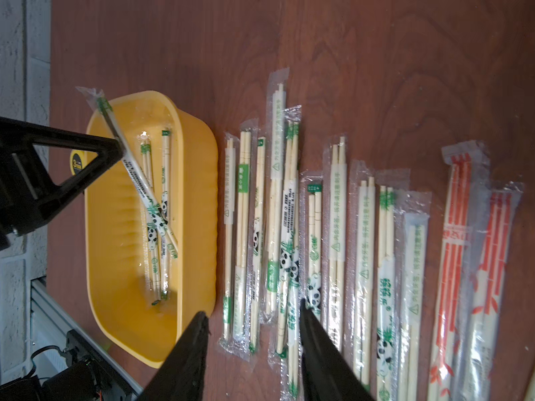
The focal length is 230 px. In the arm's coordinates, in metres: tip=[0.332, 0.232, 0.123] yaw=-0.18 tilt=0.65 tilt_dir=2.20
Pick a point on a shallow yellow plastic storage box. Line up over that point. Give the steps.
Shallow yellow plastic storage box: pixel (145, 327)
Spot straight below the gripper: (321, 259)
Error right in the image ~ -0.193 m
Error up in the image ~ -0.096 m
Image right, in the arm's axes = (cos(yaw), sin(yaw)) = (cos(-0.18), sin(-0.18)) = (0.984, -0.179)
Image up, in the arm's axes = (-sin(yaw), cos(yaw)) = (0.179, 0.984)
Move = error right * image right + error up * image up = -0.193 * (0.984, -0.179) + (-0.096) * (0.179, 0.984) = (-0.207, -0.060) m
Target = tip + move = (0.332, 0.232) + (-0.207, -0.060) = (0.125, 0.172) m
Length of the move = sqrt((-0.207)**2 + (-0.060)**2) = 0.216 m
Lined up to begin with (within 0.02 m)? 0.216 >= 0.02, so no
